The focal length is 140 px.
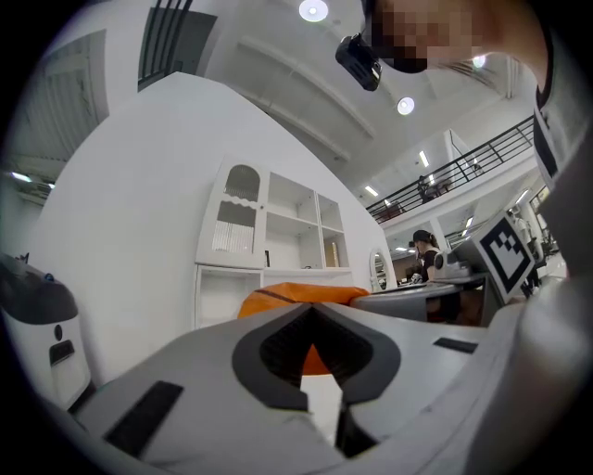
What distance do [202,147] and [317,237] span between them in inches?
42.65

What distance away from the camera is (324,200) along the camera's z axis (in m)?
1.153

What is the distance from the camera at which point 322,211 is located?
124.4cm

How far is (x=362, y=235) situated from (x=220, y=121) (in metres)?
2.088

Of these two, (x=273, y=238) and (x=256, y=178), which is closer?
(x=256, y=178)

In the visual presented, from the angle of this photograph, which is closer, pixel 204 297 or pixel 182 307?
pixel 182 307

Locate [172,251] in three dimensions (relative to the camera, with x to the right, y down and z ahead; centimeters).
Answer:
(-63.8, 7.6, 54.4)

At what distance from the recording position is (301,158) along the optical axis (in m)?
1.545

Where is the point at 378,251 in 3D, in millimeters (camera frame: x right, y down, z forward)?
(1161, 234, 1959)

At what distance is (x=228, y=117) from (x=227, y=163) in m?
0.952

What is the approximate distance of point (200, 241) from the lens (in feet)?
1.608

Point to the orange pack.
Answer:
[296, 298]

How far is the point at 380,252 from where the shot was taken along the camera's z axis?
1.983 metres

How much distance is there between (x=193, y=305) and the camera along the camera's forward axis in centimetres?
41.6

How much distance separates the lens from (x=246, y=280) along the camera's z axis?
2.419 feet

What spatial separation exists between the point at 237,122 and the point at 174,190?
3.329ft

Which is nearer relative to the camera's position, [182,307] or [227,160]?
[182,307]

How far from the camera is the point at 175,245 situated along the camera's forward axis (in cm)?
56.2
